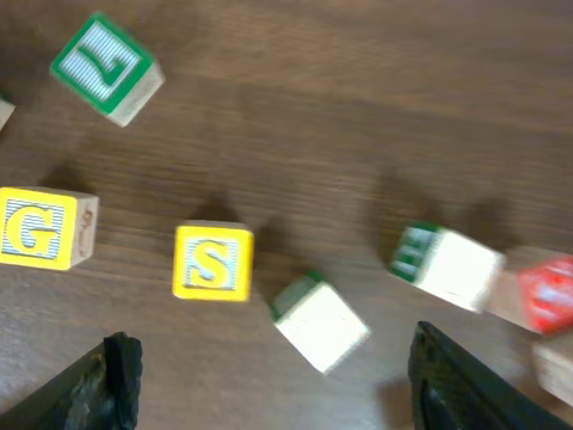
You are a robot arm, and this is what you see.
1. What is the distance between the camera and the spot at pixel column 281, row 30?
Around 0.204 metres.
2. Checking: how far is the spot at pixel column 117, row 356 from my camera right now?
0.084 metres, roughly.
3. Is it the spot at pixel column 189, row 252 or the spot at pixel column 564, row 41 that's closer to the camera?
Closer: the spot at pixel column 189, row 252
